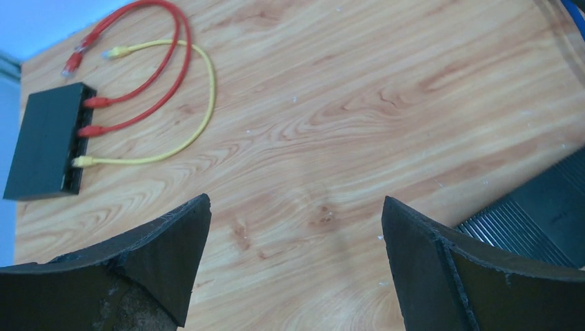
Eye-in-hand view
**Looking at this frame, how far are the fingertips from the switch at x=538, y=214? Round it.**
8 inches.

